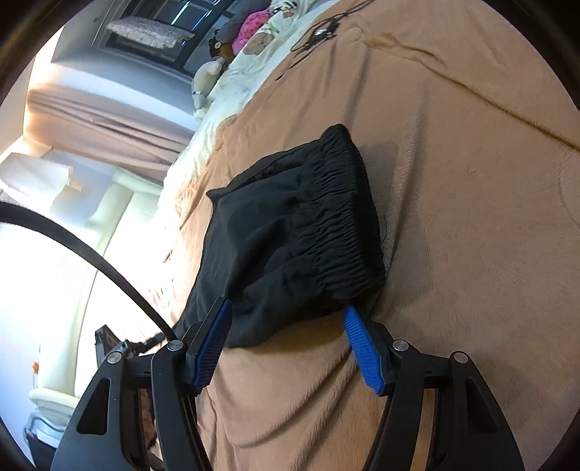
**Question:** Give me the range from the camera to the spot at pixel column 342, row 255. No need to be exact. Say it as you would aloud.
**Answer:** one hundred twenty-one millimetres

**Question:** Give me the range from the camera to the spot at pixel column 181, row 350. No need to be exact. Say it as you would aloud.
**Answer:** seventy-three millimetres

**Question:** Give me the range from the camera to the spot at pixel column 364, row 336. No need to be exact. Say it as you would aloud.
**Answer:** eighty-nine millimetres

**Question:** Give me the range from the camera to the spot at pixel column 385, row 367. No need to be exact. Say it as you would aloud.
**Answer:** sixty-seven millimetres

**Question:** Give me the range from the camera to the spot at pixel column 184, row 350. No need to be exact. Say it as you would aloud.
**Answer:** seventy-four millimetres

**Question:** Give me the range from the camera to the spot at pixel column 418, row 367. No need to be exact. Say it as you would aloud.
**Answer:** sixty-three millimetres

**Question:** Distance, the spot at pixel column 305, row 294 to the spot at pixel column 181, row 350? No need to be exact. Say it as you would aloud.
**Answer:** seventy-three millimetres

